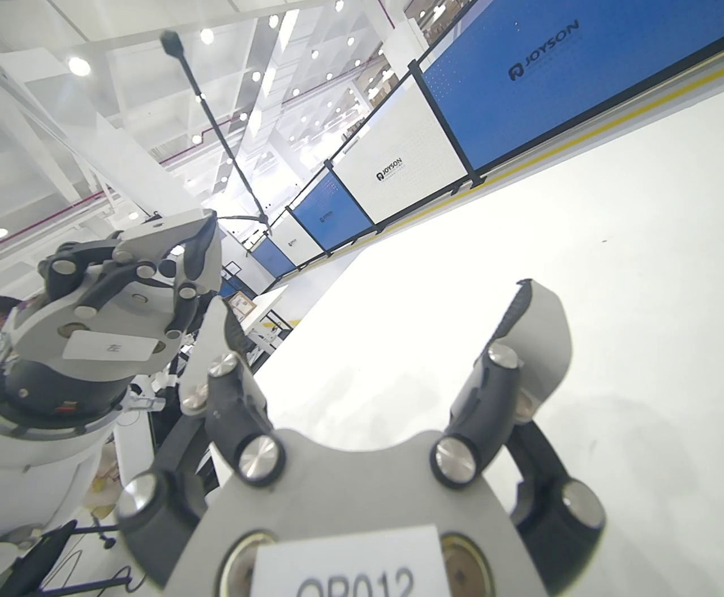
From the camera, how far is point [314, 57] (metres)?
The range from the camera to point [314, 57] is 6.33 meters.

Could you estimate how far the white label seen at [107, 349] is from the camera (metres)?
The depth at the white label seen at [107, 349] is 0.16 meters.

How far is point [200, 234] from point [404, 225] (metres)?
The actual distance between point [200, 234] and point [404, 225] is close to 2.71 meters.

